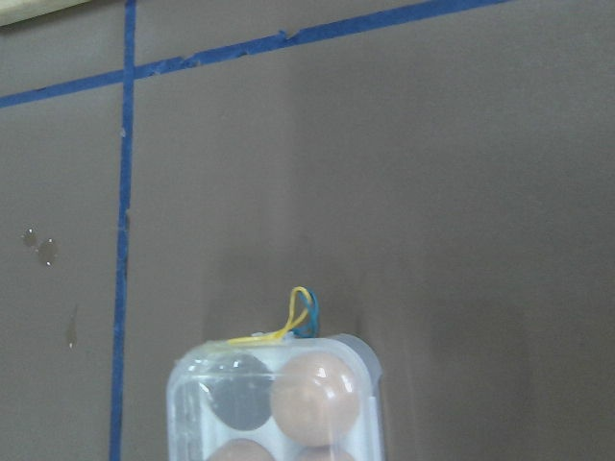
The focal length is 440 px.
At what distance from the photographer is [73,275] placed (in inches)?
13.32

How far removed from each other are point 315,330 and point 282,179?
96 millimetres

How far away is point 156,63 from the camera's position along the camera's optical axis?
1.069 ft

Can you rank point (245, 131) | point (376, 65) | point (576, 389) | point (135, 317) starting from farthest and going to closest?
point (135, 317) → point (245, 131) → point (376, 65) → point (576, 389)

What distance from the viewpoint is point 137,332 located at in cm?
31.3

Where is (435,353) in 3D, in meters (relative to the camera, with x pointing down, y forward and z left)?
(0.068, 0.241, -0.069)

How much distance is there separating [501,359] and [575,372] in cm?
3.4

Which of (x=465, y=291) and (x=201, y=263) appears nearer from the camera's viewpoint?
(x=465, y=291)

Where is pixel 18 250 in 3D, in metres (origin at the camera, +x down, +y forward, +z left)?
(0.017, 0.362, 0.237)

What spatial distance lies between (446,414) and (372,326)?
0.060 meters

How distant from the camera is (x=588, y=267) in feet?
0.718

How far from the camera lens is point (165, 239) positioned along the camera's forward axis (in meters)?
0.311

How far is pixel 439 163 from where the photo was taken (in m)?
0.248

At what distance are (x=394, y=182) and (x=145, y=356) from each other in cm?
20.7

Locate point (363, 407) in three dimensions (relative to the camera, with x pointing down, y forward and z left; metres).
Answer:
(0.084, 0.208, -0.026)

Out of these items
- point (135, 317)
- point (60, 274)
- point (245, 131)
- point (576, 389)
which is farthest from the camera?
point (60, 274)

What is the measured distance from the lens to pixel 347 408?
8.03 inches

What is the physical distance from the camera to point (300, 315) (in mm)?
267

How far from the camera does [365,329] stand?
255mm

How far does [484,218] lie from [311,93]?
129 mm

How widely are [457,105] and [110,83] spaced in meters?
0.256

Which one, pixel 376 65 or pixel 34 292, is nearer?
pixel 376 65
